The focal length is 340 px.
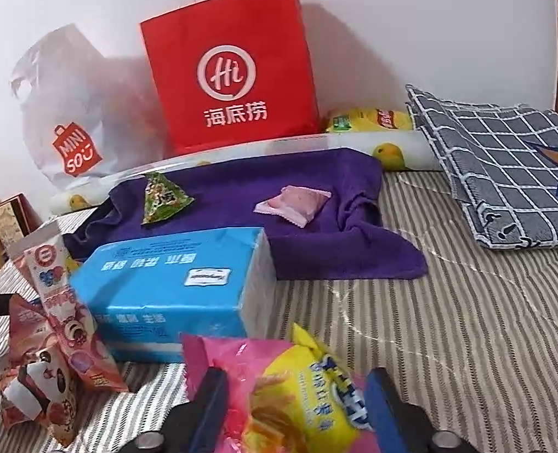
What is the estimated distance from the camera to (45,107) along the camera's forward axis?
1.418 ft

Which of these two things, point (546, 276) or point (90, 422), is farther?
point (546, 276)

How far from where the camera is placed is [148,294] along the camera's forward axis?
0.631 ft

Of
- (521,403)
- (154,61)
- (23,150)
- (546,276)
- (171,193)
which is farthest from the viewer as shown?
(23,150)

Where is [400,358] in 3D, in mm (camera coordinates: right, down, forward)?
(76, 80, 188)

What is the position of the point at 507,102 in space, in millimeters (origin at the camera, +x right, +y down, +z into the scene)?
(398, -246, 478)

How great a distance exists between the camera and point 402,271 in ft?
0.820

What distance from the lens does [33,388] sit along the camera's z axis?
15.4 cm

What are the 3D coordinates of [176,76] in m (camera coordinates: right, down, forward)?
(-0.152, -0.228, 0.453)

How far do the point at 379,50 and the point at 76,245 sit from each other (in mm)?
522

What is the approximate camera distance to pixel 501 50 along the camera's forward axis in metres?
0.430

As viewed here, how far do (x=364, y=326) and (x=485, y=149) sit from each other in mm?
296

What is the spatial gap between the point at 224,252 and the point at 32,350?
155mm

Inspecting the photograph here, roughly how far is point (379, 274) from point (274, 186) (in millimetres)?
205

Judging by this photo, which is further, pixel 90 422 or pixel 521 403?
pixel 90 422

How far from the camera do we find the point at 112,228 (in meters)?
0.412

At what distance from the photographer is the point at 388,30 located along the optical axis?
1.521 ft

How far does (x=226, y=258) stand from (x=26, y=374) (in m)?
0.156

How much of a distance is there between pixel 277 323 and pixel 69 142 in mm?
493

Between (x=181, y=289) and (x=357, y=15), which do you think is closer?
(x=181, y=289)

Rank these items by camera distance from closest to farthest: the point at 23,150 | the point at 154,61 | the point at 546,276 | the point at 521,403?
the point at 521,403 → the point at 546,276 → the point at 154,61 → the point at 23,150

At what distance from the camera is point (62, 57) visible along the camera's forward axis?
39.8 cm

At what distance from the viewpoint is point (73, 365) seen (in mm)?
177
